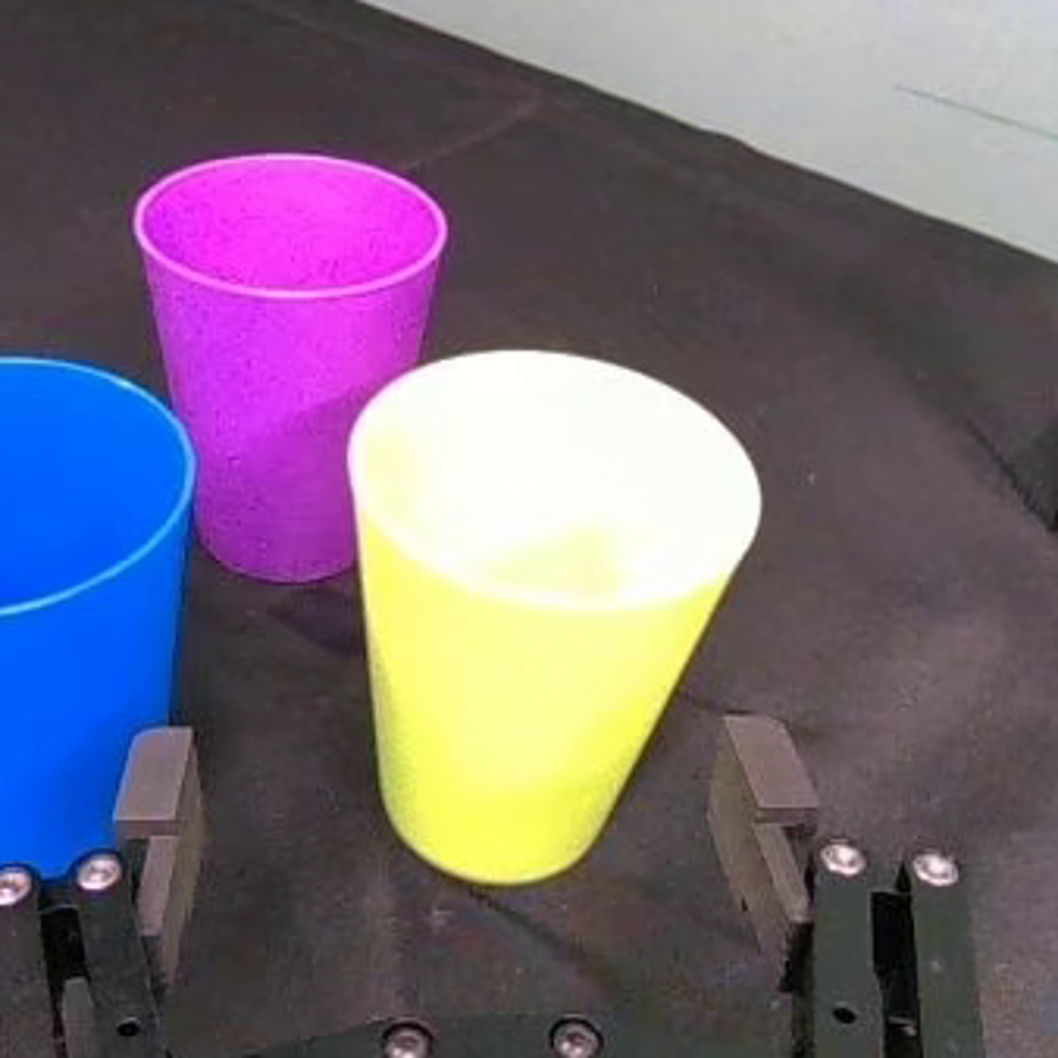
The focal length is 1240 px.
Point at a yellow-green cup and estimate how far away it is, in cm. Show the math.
Pixel: (558, 508)
Opposite edges: (541, 354), (591, 843)
Span in the image = √((591 - 541)² + (843 - 354)²) = 492 px
Actual span ≈ 8.8 cm
Depth = focal length · actual span / span in the image = 1240 · 8.8 / 492 = 22.2 cm
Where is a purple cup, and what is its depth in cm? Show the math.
Pixel: (286, 261)
Opposite edges: (213, 554), (307, 158)
Span in the image = √((307 - 213)² + (554 - 158)²) = 407 px
Actual span ≈ 9.2 cm
Depth = focal length · actual span / span in the image = 1240 · 9.2 / 407 = 28.0 cm
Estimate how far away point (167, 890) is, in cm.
16.0
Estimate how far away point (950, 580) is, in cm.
30.3
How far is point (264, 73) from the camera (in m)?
0.54
